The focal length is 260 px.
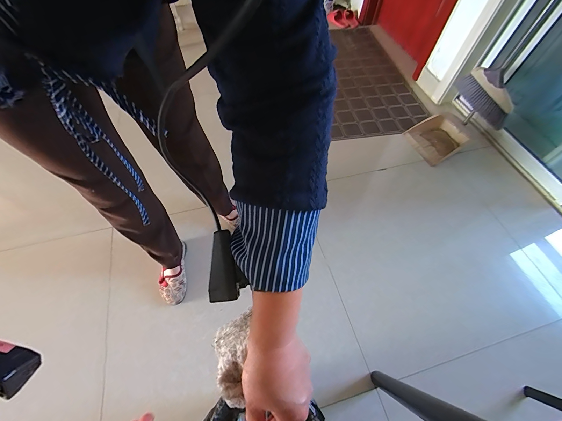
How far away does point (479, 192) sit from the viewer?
117.4 centimetres

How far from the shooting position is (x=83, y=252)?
1269 millimetres

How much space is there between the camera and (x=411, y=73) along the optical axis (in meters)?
1.691

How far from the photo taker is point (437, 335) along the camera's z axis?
0.846m

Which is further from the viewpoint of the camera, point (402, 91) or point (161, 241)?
point (402, 91)

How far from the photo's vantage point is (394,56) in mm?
1874

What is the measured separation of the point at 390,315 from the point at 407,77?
5.026 feet

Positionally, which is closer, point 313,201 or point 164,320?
point 313,201

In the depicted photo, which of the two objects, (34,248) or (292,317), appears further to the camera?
(34,248)

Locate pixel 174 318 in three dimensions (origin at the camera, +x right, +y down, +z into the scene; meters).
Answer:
(-0.360, 0.365, 0.874)

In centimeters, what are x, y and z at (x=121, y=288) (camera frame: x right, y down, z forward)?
(-57.8, 28.1, 93.4)

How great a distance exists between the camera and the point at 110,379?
0.809 m

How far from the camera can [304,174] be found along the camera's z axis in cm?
21.2

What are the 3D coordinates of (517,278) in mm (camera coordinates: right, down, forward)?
(1167, 337, 1274)

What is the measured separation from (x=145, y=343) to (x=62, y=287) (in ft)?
2.066

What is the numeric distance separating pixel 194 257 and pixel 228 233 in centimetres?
77.3

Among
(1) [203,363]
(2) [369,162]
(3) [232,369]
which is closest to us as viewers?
(3) [232,369]

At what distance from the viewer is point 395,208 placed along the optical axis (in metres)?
1.523

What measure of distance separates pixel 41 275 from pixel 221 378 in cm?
133.7

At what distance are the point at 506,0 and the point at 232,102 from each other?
181.1 centimetres

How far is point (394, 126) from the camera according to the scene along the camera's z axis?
1.439 m

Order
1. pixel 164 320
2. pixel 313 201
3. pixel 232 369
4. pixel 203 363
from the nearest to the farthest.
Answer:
pixel 313 201, pixel 232 369, pixel 203 363, pixel 164 320

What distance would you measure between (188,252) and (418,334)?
844mm
